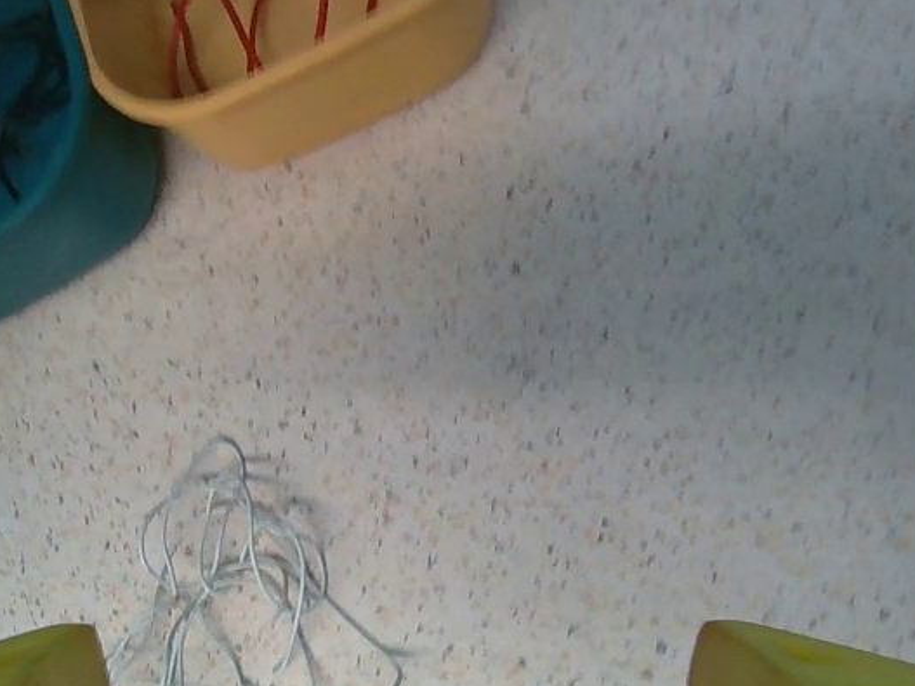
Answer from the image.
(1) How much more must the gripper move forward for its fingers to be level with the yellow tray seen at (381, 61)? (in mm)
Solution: 200 mm
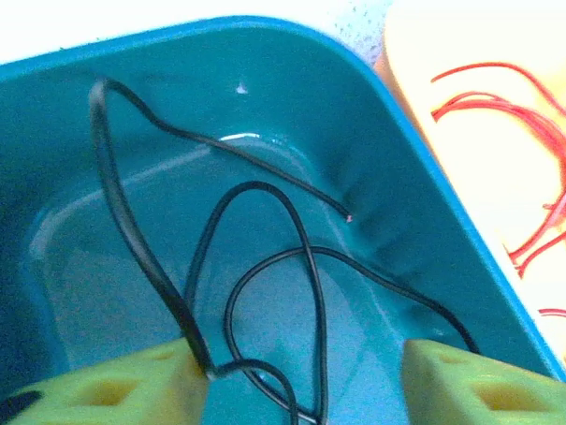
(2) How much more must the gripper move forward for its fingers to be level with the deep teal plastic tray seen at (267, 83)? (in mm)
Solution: 99 mm
